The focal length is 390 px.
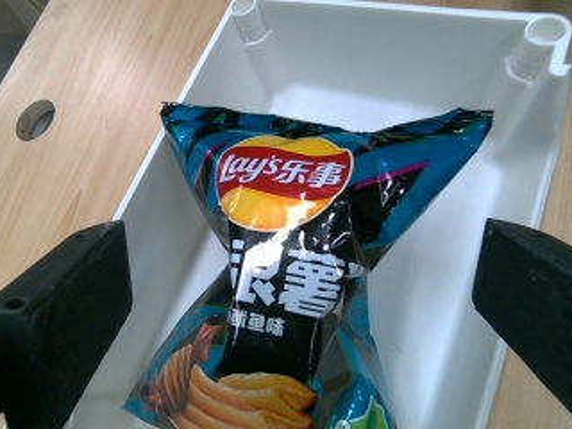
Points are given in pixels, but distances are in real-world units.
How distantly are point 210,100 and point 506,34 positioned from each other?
0.565ft

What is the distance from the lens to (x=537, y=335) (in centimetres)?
8.2

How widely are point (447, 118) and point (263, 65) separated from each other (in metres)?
0.151

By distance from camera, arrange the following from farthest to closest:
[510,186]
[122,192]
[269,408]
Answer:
[122,192] → [510,186] → [269,408]

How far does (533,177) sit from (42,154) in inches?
15.83

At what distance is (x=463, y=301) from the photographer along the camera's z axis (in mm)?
230

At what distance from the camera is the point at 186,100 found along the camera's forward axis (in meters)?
0.237

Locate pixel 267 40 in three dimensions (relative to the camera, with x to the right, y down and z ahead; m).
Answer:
(-0.014, -0.122, 0.270)

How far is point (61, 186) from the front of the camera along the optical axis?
34.1cm

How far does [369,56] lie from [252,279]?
0.179 meters

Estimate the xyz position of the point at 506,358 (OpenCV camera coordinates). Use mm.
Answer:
(118, 78, 216)

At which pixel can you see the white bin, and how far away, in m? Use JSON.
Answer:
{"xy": [424, 81], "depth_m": 0.255}

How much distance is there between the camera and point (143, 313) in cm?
24.4

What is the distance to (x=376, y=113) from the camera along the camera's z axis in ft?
0.934

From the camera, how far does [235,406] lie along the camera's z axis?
150 millimetres

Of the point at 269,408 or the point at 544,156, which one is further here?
the point at 544,156

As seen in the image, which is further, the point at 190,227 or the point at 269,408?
the point at 190,227

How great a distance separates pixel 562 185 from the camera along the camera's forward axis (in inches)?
9.44
